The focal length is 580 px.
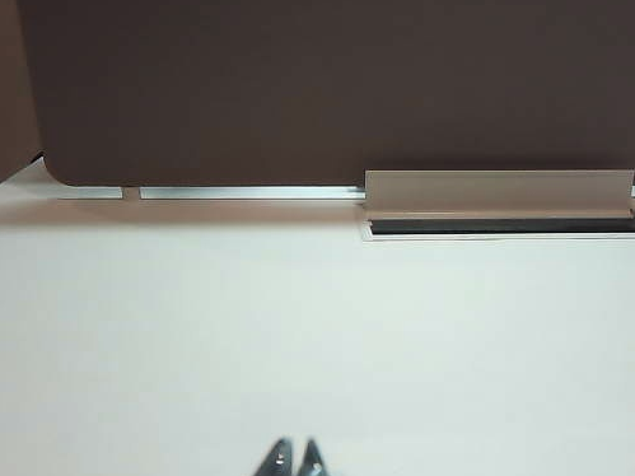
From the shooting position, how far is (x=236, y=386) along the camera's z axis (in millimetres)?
427

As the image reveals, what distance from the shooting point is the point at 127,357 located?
0.464m

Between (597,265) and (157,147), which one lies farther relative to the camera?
(157,147)

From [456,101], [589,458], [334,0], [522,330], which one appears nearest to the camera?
[589,458]

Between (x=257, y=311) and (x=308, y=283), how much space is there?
71 millimetres

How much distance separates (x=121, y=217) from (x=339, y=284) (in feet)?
1.093

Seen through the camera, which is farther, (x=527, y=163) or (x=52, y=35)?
(x=527, y=163)

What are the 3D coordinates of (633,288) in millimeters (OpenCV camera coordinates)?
(315, 50, 563)

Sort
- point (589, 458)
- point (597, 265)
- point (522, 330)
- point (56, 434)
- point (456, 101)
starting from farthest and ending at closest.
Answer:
point (456, 101) → point (597, 265) → point (522, 330) → point (56, 434) → point (589, 458)

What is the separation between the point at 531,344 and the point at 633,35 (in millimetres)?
481

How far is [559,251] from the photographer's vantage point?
64.6 centimetres

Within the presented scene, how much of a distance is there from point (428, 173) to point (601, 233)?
228mm

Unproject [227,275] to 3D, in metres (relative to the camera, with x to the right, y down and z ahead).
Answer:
(-0.092, 0.038, 0.594)

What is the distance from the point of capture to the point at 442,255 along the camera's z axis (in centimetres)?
64.0

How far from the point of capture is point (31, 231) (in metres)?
0.708

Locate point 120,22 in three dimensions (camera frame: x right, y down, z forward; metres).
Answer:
(-0.235, -0.259, 0.709)

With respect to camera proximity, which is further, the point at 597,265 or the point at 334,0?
the point at 334,0

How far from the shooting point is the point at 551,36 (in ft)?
2.345

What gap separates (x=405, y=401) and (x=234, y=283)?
23.6 cm

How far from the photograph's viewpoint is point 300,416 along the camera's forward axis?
1.293ft

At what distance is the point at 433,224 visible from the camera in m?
0.725

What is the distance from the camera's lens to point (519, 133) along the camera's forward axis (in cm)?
76.9

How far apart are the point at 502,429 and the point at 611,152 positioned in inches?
21.79
